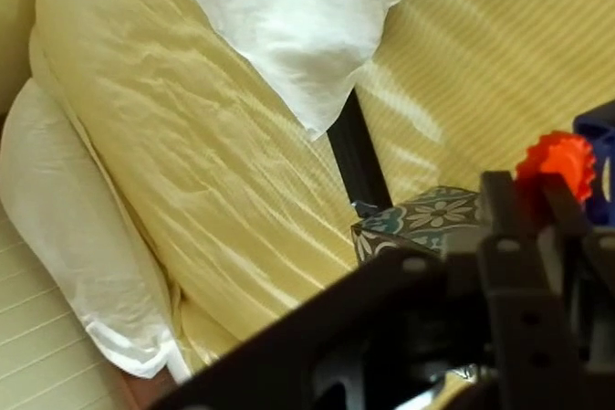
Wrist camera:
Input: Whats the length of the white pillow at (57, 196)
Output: about 0.64 m
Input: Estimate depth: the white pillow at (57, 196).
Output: about 1.41 m
